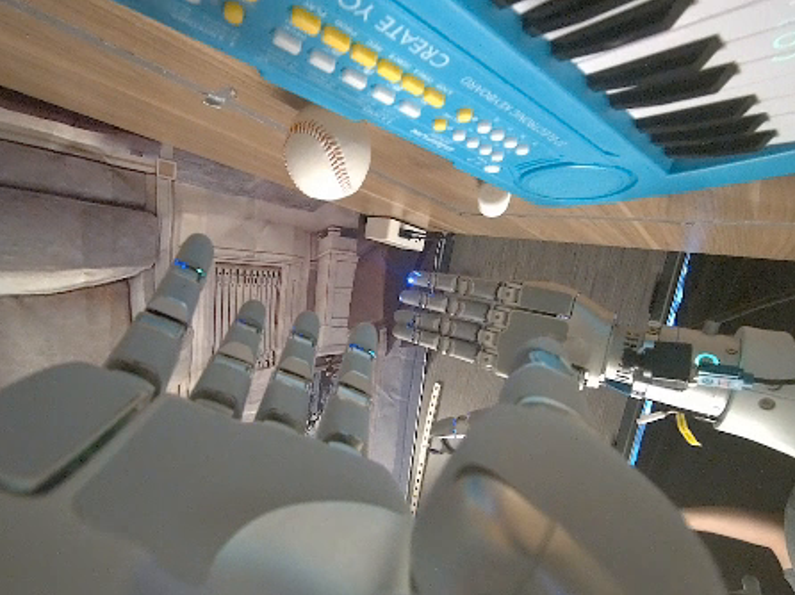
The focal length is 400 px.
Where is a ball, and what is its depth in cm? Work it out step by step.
Location: (328, 139)
Edge pixels: (286, 139), (366, 173)
Apparent size = √((366 - 286)² + (173 - 139)²) = 87 px
Physical size ≈ 6.5 cm
Distance = focal length × physical size / apparent size = 400 × 6.5 / 87 = 29.9 cm
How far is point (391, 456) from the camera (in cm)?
95.9
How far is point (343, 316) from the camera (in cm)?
82.8
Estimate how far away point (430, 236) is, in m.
0.859
